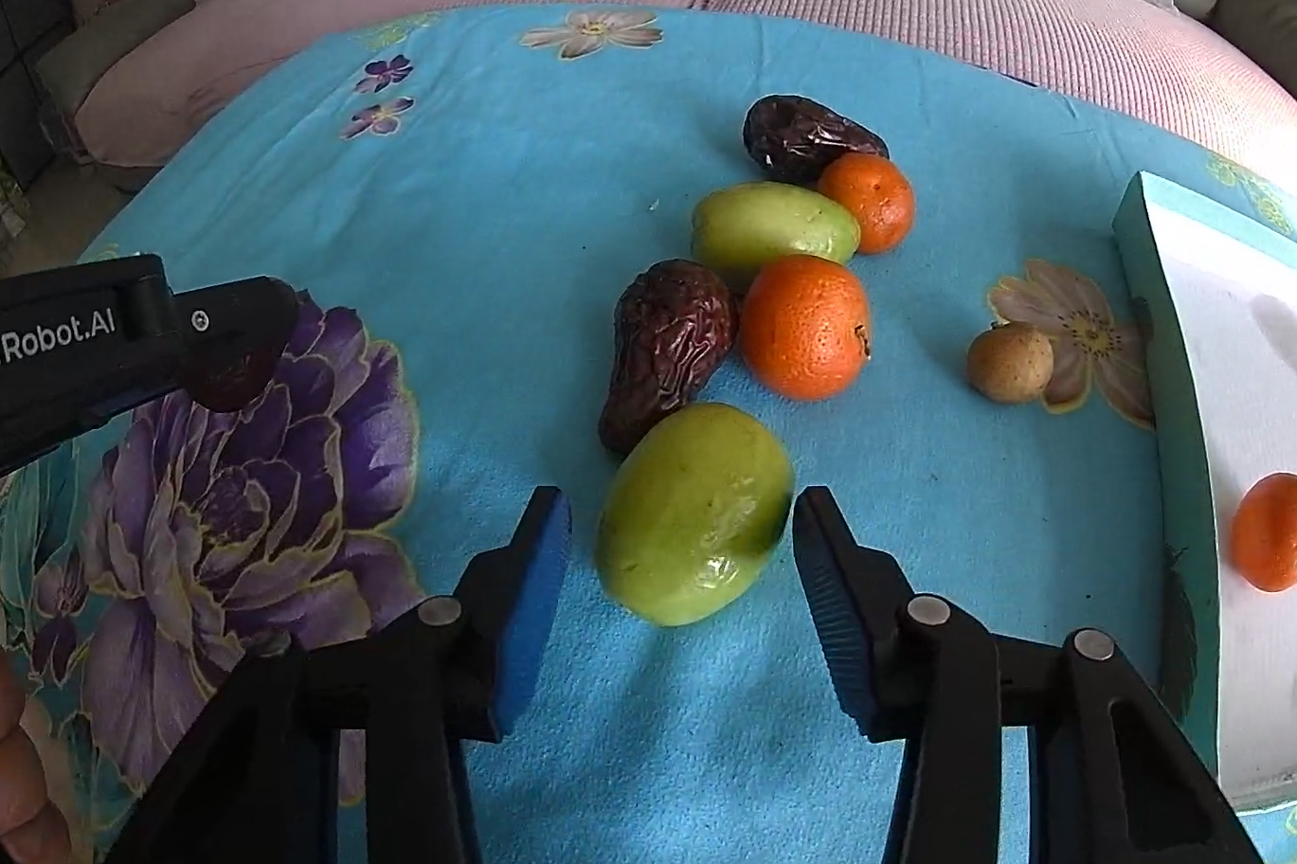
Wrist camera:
Measured in real life, the narrower of the small brown fruit located at column 1008, row 356 and the green fruit located at column 697, row 506 is the small brown fruit.
Since the green fruit located at column 697, row 506 won't move, the small brown fruit located at column 1008, row 356 must go to the left in the image to meet it.
The way the small brown fruit located at column 1008, row 356 must go, vertically in the frame, to land at the green fruit located at column 697, row 506 is down.
